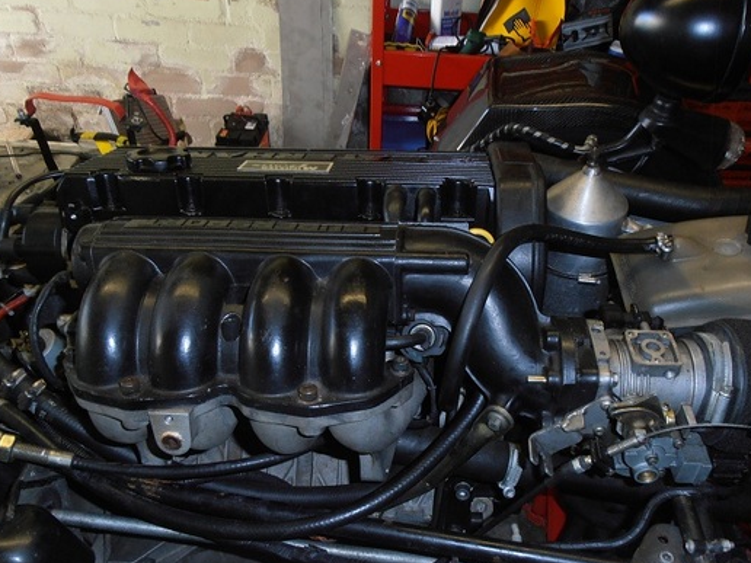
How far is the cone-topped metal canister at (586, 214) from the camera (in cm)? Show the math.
Edge pixels: (587, 162), (584, 315)
True size ≈ 17.7 cm
Size in pixels = √((587 − 584)² + (315 − 162)²) = 153 px
Focal length ≈ 650 px
Distance = focal length × true size ÷ size in pixels = 650 × 17.7 ÷ 153 = 75.2 cm
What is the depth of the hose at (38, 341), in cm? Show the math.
Edge pixels: (61, 271), (56, 389)
True size ≈ 11.1 cm
Size in pixels = √((61 − 56)² + (389 − 271)²) = 118 px
Distance = focal length × true size ÷ size in pixels = 650 × 11.1 ÷ 118 = 61.1 cm
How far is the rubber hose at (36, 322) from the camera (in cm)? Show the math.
Edge pixels: (58, 272), (53, 388)
True size ≈ 10.9 cm
Size in pixels = √((58 − 53)² + (388 − 272)²) = 116 px
Distance = focal length × true size ÷ size in pixels = 650 × 10.9 ÷ 116 = 61.1 cm
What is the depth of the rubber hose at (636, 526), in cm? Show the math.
Edge pixels: (565, 551), (696, 488)
True size ≈ 13.8 cm
Size in pixels = √((696 − 565)² + (551 − 488)²) = 145 px
Distance = focal length × true size ÷ size in pixels = 650 × 13.8 ÷ 145 = 61.9 cm
